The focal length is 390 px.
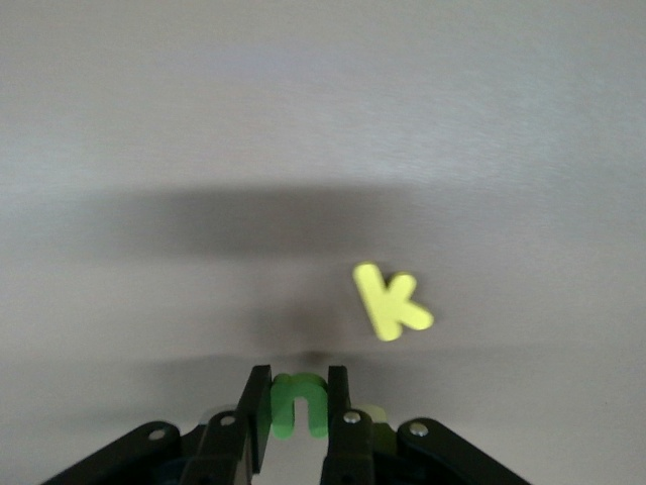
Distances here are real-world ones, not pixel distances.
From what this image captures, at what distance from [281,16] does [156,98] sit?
5.9 centimetres

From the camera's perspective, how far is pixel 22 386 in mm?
176

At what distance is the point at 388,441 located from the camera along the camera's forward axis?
0.113 meters

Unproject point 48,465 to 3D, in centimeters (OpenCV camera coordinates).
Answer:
(-12.9, 10.3, 18.1)

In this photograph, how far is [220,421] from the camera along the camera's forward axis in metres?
0.116

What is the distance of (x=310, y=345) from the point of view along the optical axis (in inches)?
6.55

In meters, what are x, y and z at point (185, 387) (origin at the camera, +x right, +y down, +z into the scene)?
(-0.062, 0.063, 0.172)

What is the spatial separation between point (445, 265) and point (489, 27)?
3.63 inches

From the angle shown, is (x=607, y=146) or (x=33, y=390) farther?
(x=33, y=390)

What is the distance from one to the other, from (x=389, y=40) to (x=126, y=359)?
0.565ft

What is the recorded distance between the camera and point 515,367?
0.536 ft

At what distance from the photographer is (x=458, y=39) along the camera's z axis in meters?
0.147

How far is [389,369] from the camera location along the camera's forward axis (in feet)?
0.545

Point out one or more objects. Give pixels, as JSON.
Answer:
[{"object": "small green letter", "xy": [299, 402]}]

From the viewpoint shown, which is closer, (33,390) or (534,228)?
(534,228)

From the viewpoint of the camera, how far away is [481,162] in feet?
0.502

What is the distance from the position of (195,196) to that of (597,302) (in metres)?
0.170
